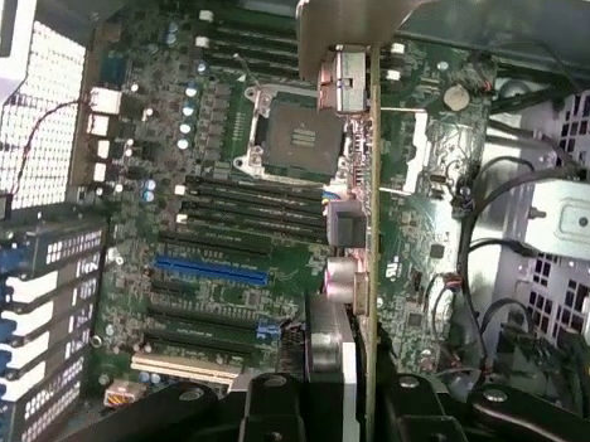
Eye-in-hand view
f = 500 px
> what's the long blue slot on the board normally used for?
it's normally used for plugging an expansion card into the computer.
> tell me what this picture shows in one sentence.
it's a view into an open computer case with a green motherboard inside, while a black gripper holds a circuit board seen edge-on above it.
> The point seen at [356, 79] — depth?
11.6cm
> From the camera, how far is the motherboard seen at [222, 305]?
40.7cm
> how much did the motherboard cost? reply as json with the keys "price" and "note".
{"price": null, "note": "can't tell what it cost from the photo"}
